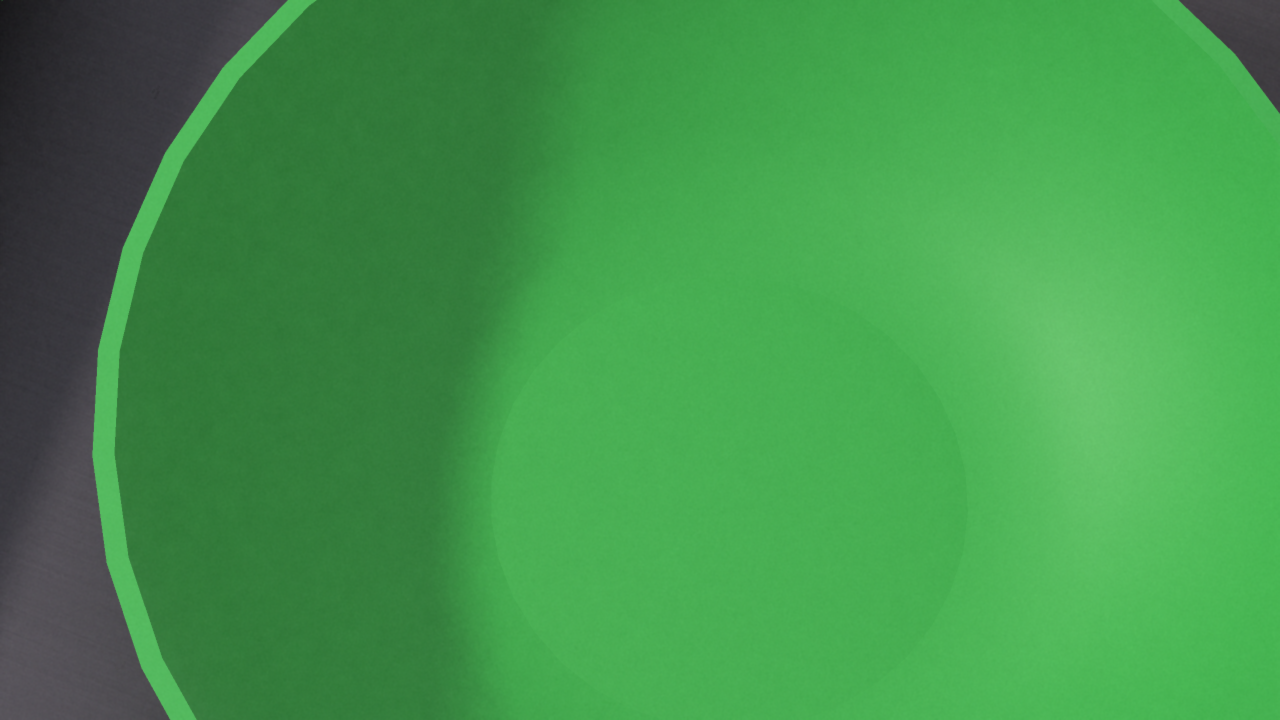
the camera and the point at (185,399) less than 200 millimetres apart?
no

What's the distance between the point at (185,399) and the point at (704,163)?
roughly 94 millimetres

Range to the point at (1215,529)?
The camera is 419 millimetres from the point at (1215,529).

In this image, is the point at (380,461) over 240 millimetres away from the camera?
yes

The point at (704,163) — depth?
Maybe 455 millimetres.

